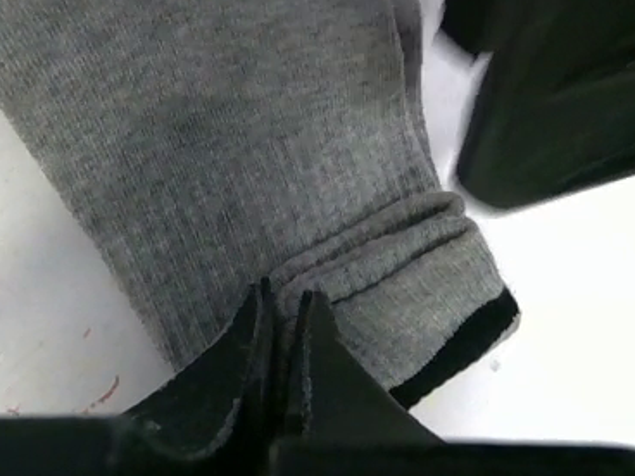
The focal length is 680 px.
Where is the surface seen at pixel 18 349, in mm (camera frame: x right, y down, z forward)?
(-61, 23, 139)

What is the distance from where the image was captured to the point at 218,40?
144mm

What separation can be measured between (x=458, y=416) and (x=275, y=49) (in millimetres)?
113

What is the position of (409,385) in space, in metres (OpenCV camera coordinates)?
(0.022, 0.036, 0.165)

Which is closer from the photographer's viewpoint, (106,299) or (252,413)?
(252,413)

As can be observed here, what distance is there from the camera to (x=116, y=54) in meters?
0.14

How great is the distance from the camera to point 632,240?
21.3 cm

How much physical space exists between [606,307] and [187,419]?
0.17 meters

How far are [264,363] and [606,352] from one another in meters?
0.15

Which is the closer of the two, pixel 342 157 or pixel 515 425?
pixel 342 157

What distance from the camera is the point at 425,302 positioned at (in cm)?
15.9

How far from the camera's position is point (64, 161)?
5.33 inches

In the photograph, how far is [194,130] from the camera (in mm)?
145

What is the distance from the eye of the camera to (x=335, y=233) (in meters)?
0.16

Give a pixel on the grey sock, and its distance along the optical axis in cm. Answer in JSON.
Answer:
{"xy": [238, 31], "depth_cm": 14.5}

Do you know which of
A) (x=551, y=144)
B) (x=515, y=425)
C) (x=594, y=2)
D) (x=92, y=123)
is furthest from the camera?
(x=515, y=425)

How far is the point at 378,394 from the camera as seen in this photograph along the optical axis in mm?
89

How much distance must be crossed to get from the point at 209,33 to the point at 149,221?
42mm
